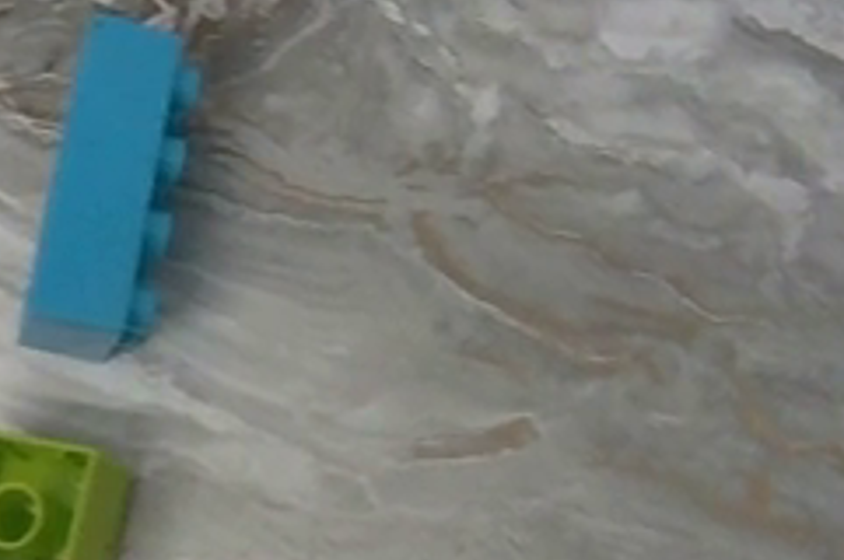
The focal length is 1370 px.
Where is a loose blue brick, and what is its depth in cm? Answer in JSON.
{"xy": [113, 187], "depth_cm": 26.9}
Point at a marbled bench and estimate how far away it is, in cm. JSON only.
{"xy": [779, 327], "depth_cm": 25.5}
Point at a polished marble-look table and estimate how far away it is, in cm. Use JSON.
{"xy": [779, 502], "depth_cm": 24.8}
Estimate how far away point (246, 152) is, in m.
0.296
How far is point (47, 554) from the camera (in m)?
0.273
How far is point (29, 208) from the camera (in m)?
0.310
